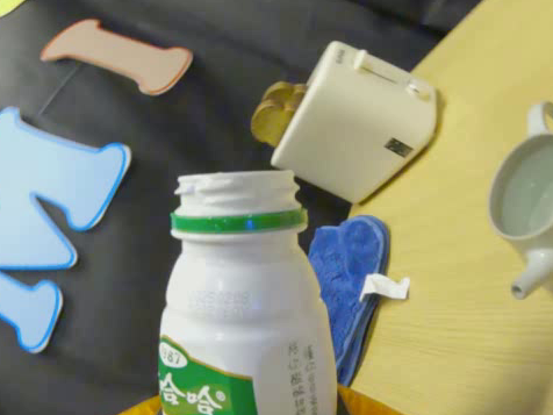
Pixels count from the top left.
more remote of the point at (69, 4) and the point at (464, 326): The point at (69, 4).
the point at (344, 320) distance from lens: 376 mm.
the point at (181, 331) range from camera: 94 mm.
